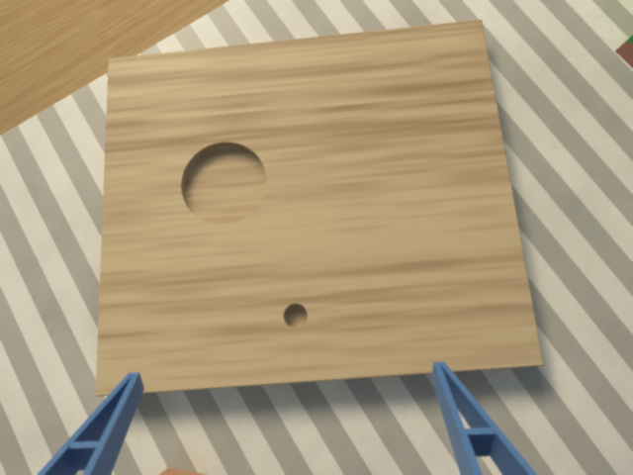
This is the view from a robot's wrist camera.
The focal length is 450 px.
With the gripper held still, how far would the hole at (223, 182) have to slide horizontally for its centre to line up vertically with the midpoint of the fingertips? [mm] 91 mm
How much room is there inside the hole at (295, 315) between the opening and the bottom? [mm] 5 mm
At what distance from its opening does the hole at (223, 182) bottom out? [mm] 5 mm
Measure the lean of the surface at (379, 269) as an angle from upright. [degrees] 90 degrees
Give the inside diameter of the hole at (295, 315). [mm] 10 mm
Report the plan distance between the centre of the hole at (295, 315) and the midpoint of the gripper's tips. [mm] 21 mm
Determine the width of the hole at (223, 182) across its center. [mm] 40 mm
